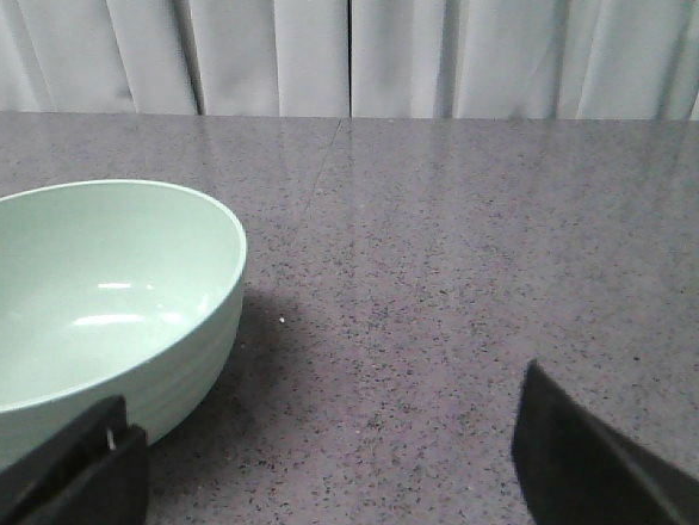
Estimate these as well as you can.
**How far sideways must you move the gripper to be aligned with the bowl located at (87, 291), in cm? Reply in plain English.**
Lining my fingers up with the bowl located at (87, 291) takes a sideways move of 15.4 centimeters to the left.

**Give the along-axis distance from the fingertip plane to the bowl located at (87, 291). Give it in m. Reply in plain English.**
Moving straight along its axis, the tool tip reaches the level of the bowl located at (87, 291) after 0.261 meters.

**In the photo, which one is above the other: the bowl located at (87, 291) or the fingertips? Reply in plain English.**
In the photo, the bowl located at (87, 291) is above the fingertips.

